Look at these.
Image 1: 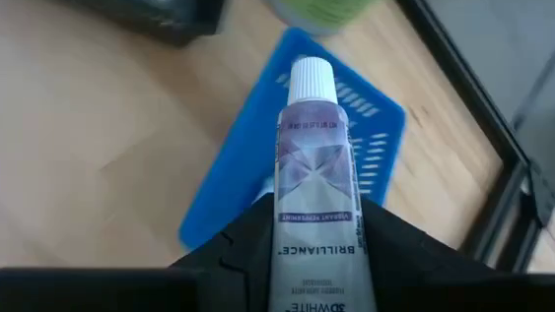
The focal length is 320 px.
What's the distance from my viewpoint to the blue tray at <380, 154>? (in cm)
24.2 centimeters

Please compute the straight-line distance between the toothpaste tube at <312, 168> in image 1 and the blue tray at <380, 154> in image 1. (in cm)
16.9 centimeters

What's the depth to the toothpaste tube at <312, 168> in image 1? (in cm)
8.8 centimeters

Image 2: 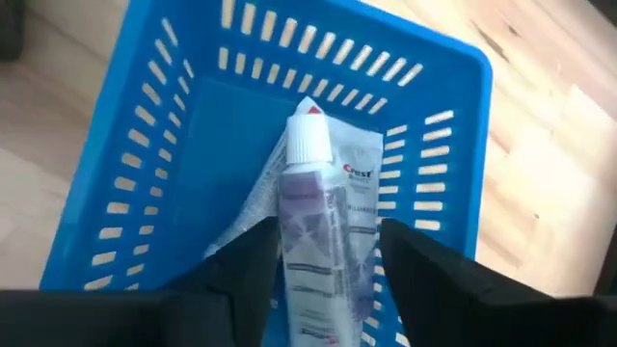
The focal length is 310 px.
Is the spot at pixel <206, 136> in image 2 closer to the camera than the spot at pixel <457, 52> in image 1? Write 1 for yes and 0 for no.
1

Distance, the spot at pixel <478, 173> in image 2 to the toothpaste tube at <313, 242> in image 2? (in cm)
6.4 centimeters

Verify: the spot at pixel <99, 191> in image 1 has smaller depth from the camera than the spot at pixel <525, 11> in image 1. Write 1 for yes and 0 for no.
1

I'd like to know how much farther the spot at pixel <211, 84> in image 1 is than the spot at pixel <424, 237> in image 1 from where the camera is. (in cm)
16.9 centimeters

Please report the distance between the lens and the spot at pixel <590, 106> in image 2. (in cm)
20.6 centimeters

